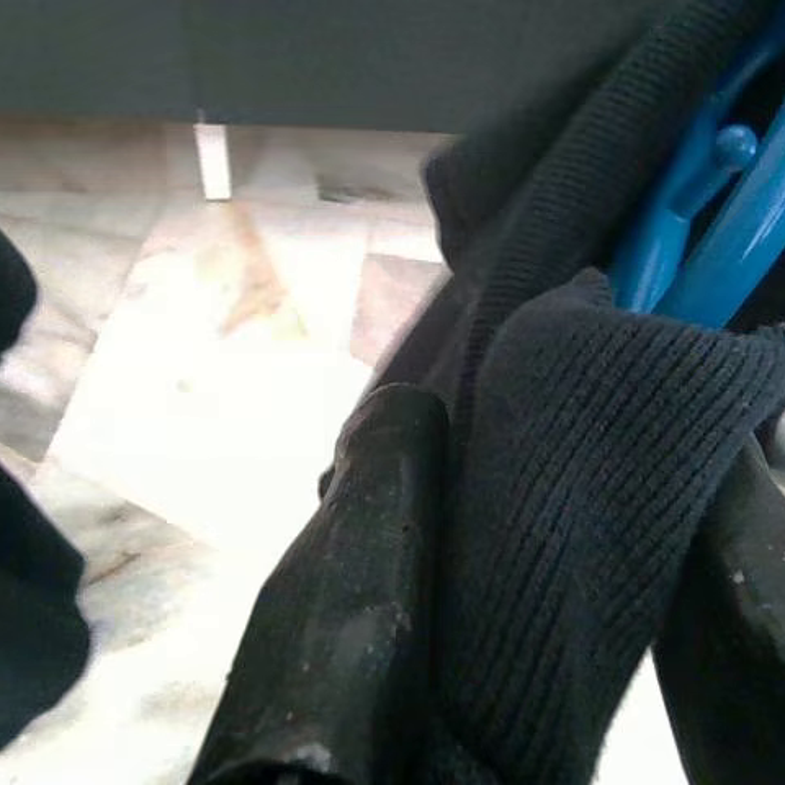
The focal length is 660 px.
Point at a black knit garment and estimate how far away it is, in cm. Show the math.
Location: (617, 416)
Edges: (464, 475), (674, 586)
Apparent size = √((674 - 464)² + (586 - 475)²) = 238 px
True size ≈ 2.3 cm
Distance = focal length × true size / apparent size = 660 × 2.3 / 238 = 6.4 cm
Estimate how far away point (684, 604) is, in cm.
6.3
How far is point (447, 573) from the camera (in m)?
0.07
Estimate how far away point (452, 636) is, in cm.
6.1
